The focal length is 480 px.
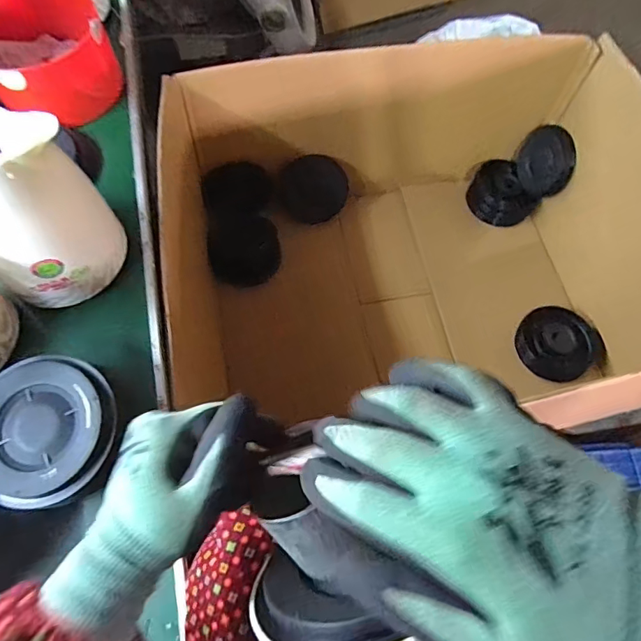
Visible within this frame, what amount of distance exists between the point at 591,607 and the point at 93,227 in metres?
0.57

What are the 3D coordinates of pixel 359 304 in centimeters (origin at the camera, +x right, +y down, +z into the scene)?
(8.4, -3.4, 103.4)

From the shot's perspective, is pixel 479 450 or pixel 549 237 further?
pixel 549 237

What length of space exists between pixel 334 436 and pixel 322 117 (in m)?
0.87

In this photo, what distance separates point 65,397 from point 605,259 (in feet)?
3.36

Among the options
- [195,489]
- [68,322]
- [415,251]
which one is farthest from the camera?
[415,251]

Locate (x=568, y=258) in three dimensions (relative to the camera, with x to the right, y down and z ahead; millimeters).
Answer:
(566, -141, 1108)

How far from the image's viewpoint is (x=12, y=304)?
58.6cm

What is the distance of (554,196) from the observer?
1.10 meters

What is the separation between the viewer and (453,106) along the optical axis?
44.60 inches

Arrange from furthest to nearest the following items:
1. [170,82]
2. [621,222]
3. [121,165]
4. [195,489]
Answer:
[621,222]
[170,82]
[121,165]
[195,489]

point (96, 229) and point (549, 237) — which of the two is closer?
point (96, 229)

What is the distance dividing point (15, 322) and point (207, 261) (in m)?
0.47

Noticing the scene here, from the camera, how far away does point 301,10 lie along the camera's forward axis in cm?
140.8

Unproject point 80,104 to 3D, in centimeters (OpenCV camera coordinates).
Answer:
(-34.6, -31.2, 69.9)

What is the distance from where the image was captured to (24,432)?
0.48m

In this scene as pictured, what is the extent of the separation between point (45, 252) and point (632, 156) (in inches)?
38.41

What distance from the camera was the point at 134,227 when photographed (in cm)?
65.6

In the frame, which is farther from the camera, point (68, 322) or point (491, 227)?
point (491, 227)

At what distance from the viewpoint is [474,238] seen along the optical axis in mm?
1170

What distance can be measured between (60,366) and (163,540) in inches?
11.24

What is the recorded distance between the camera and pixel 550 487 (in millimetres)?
185

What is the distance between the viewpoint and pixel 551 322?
99.2cm
